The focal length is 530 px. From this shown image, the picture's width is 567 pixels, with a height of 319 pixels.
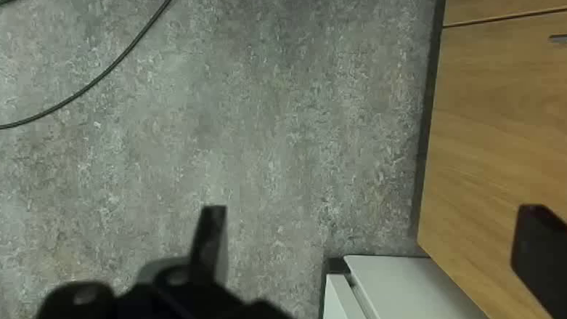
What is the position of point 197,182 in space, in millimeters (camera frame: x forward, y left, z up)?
(1256, 204, -55)

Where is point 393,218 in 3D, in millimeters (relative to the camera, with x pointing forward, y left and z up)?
(1309, -266, -143)

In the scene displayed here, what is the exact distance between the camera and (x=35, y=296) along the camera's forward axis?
1.298 metres

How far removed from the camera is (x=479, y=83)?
91.5cm

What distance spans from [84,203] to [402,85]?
2.618 feet

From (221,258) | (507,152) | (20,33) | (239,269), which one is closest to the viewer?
(221,258)

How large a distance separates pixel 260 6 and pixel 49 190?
65.5 cm

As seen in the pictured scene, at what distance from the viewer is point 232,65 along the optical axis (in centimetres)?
120.3

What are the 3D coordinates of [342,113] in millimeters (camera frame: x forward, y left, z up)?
(1244, -136, 107)

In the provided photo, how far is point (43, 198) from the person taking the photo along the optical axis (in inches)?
49.13

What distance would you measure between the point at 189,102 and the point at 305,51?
0.947ft

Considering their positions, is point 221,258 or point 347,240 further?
point 347,240

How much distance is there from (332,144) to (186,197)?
14.48 inches

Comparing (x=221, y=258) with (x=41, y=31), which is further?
(x=41, y=31)

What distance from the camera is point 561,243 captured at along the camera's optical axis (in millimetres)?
137

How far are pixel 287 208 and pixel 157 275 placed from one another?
46.16 inches

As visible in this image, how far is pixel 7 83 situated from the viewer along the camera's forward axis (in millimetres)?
1188

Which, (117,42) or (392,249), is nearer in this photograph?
(117,42)

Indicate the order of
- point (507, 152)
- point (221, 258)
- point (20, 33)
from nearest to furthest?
1. point (221, 258)
2. point (507, 152)
3. point (20, 33)

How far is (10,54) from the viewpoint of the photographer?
1.175 meters

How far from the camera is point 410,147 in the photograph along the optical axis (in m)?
1.274

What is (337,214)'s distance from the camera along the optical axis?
4.255 feet

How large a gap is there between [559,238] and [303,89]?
1102mm
